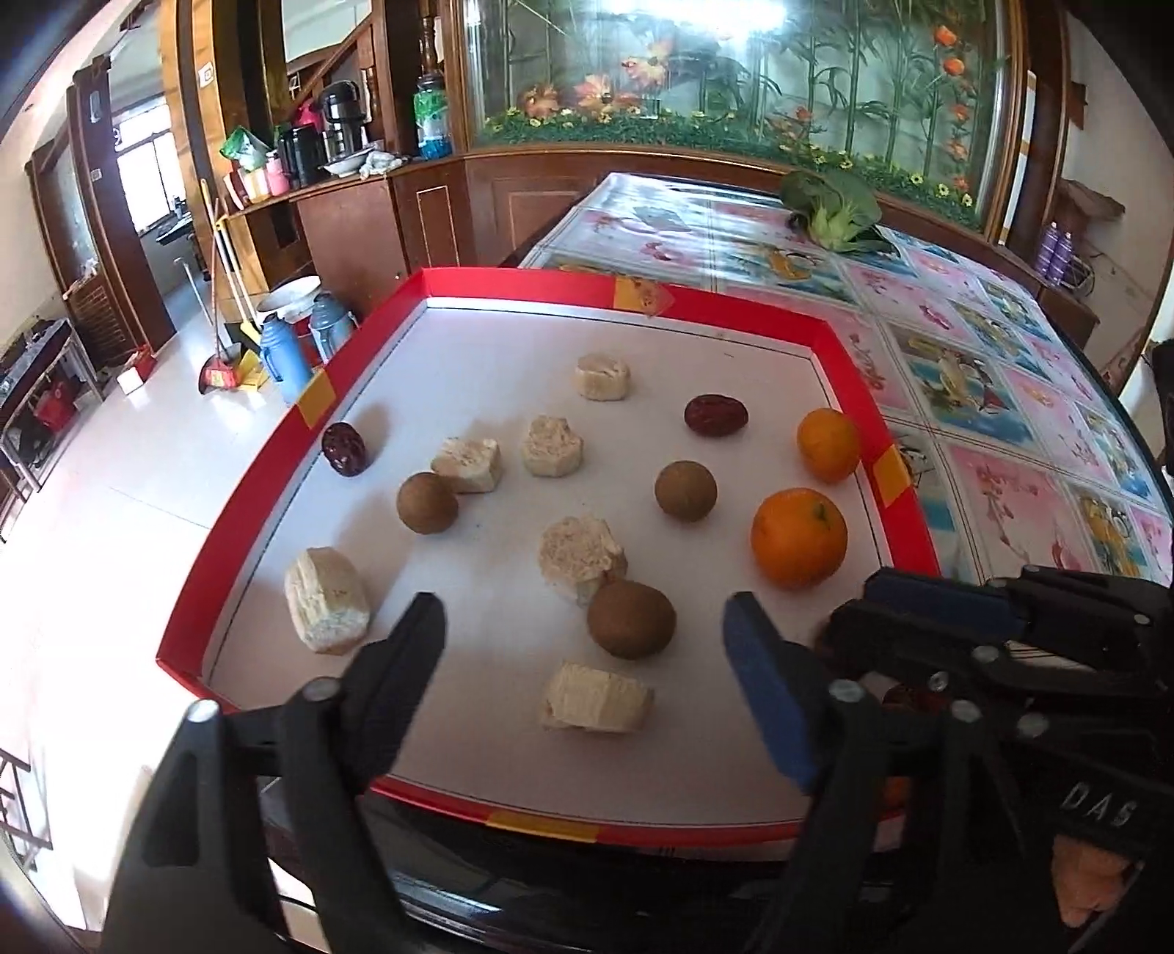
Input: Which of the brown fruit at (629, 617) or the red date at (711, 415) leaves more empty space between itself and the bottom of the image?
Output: The red date.
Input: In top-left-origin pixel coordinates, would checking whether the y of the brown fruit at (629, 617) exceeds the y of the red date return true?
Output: Yes.
